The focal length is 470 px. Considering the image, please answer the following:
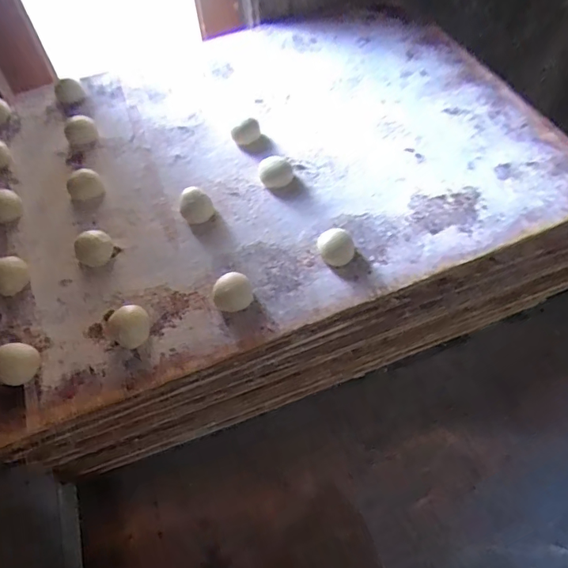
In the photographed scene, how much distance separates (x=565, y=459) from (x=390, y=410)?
16.1 centimetres

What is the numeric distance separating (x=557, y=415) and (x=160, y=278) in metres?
0.399

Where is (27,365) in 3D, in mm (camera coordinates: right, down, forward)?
(-200, 64, 367)

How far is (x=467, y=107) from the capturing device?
53.2 cm

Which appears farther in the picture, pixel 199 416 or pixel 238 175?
pixel 238 175

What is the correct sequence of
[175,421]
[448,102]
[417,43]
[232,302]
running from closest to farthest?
[232,302]
[175,421]
[448,102]
[417,43]

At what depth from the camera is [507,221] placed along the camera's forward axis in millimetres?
437

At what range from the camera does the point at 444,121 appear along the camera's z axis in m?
0.525

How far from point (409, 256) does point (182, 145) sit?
0.884ft

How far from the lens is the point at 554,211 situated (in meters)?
0.442

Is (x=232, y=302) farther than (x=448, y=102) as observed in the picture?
No

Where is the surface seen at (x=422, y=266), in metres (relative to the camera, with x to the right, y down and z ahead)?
(0.121, -0.015, 0.413)

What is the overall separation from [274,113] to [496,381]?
378mm

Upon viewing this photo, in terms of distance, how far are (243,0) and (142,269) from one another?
42.1cm

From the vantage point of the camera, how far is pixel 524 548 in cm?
39.7

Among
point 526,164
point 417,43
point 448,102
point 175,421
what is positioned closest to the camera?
point 175,421

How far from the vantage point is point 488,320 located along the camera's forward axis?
51.4 cm

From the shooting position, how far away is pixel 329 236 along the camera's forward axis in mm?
417

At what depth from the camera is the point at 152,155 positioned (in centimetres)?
50.9

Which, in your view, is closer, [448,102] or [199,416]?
[199,416]

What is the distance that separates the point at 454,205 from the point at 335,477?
0.280m

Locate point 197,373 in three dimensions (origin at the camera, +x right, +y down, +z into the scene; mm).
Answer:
(-69, 71, 374)

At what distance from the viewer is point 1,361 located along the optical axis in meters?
0.368
